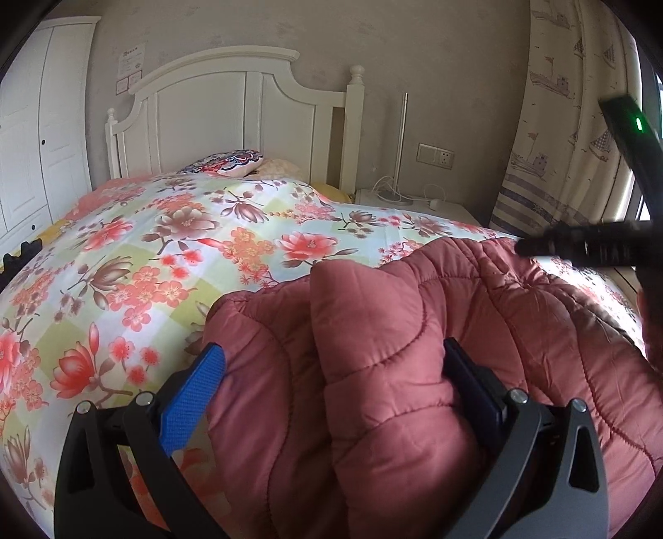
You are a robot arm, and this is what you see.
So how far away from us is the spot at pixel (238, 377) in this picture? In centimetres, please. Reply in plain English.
The distance from the camera to the spot at pixel (238, 377) is 9.7cm.
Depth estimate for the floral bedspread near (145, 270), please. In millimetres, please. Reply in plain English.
In this image, the depth of the floral bedspread near (145, 270) is roughly 200mm.
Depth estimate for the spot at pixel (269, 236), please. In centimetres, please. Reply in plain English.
The depth of the spot at pixel (269, 236) is 32.9cm.
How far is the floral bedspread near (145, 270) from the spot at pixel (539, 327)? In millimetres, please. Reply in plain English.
The distance of the floral bedspread near (145, 270) from the spot at pixel (539, 327) is about 301mm.
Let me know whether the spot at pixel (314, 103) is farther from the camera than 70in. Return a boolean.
False
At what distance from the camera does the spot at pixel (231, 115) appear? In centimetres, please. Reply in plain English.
Relative to the camera, the spot at pixel (231, 115) sits at a depth of 95.0cm.
